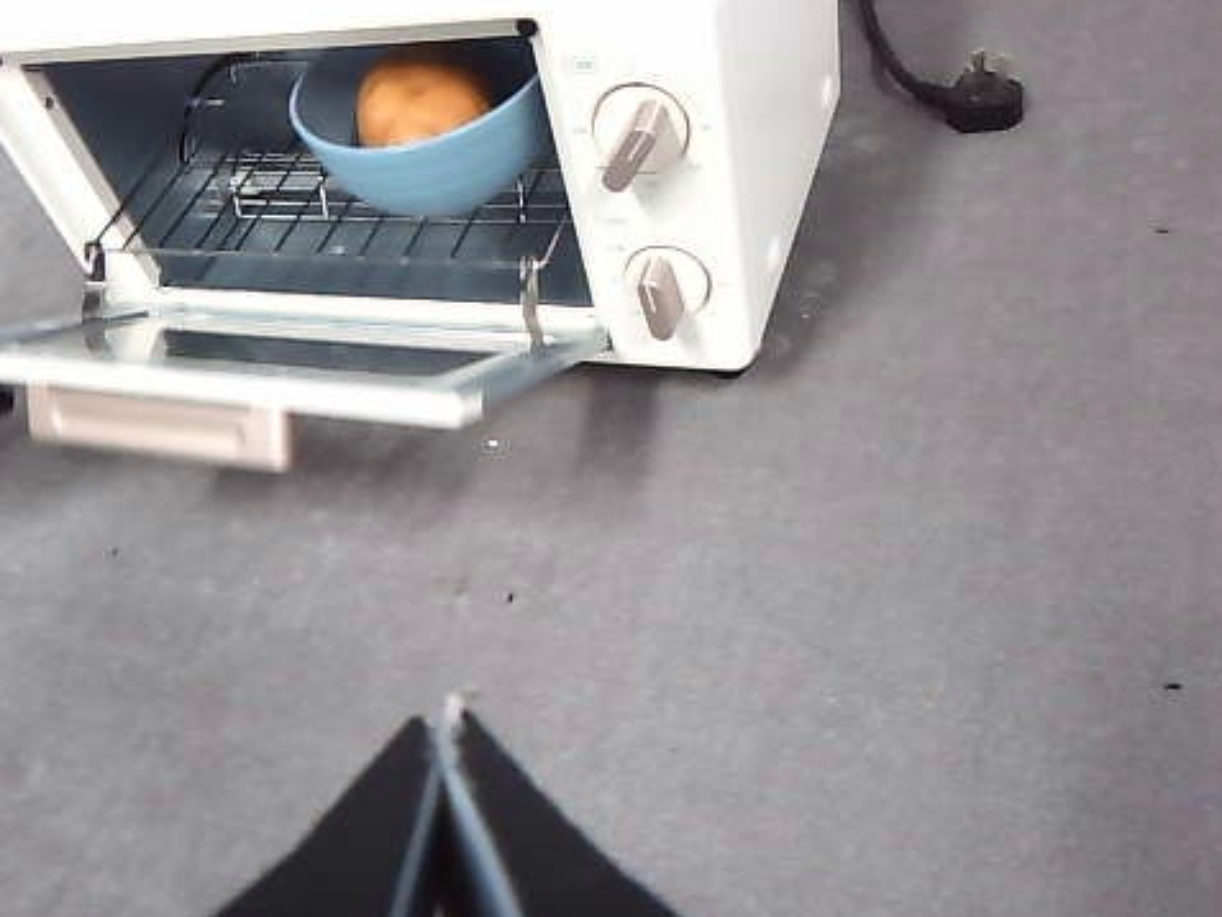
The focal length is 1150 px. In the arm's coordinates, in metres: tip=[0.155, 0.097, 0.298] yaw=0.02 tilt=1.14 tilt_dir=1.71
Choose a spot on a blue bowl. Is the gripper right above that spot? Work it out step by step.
Blue bowl: at (444, 175)
Where the gripper would land: below the picture
Gap right in the picture ≈ -0.037 m
Gap up in the picture ≈ 0.360 m
Picture right, in the arm's axes = (cos(yaw), sin(yaw)) = (cos(0.02), sin(0.02)) = (1.000, 0.020)
Picture up, in the arm's axes = (-sin(yaw), cos(yaw)) = (-0.020, 1.000)
Move = gap right × picture right + gap up × picture up = -0.037 × (1.000, 0.020) + 0.360 × (-0.020, 1.000) = (-0.044, 0.359) m
Target = tip + move = (0.155, 0.097) + (-0.044, 0.359) = (0.111, 0.456) m
Length of the move = √((-0.044)² + 0.359²) = 0.362 m
Lined up (within 0.02 m)? 0.362 ≥ 0.02, so no
